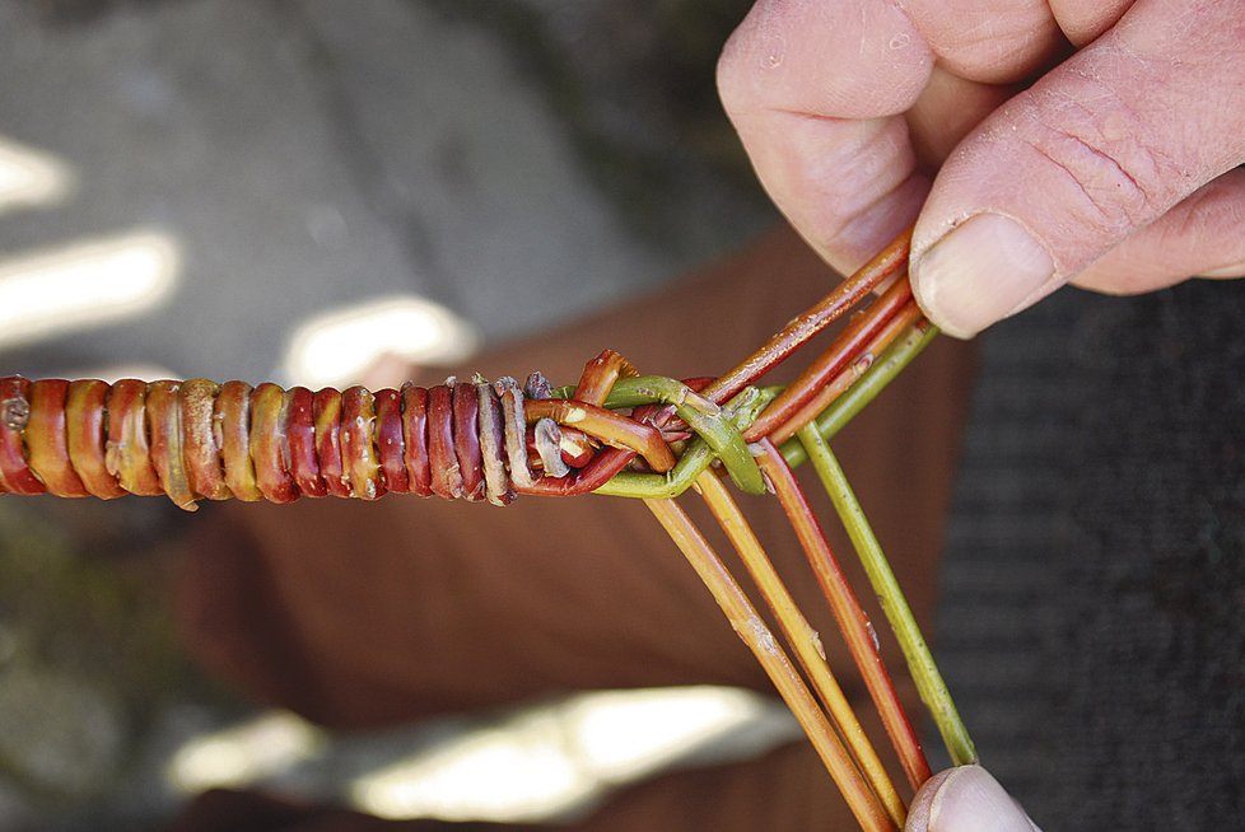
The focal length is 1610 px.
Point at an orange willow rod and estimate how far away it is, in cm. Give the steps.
Pixel: (847, 615)
Endpoints: (765, 439), (926, 780)
Size in pixels = √((926 - 765)² + (780 - 439)²) = 377 px
True size ≈ 4.1 cm
Distance from the camera = focal length · true size / size in pixels = 1610 · 4.1 / 377 = 17.5 cm
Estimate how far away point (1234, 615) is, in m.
0.204
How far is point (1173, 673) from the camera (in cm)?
20.6
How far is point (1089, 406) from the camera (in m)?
0.218
